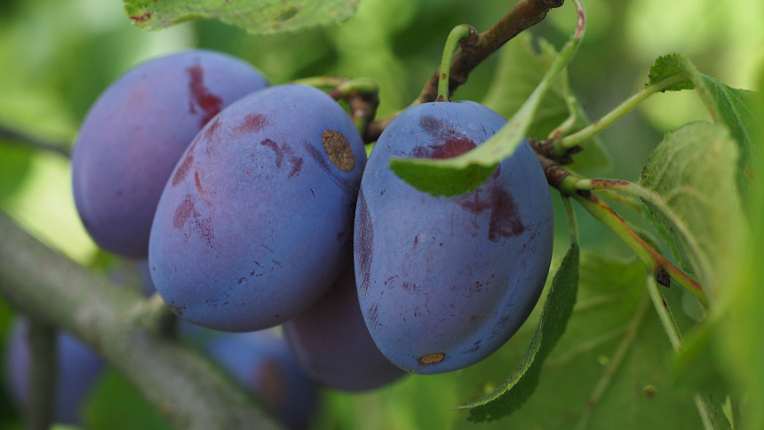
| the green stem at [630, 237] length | 3 centimeters. |
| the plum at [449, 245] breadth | 3 centimeters. |
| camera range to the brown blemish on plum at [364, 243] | 18 centimeters. |
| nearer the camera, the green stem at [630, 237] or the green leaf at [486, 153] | The green leaf. |
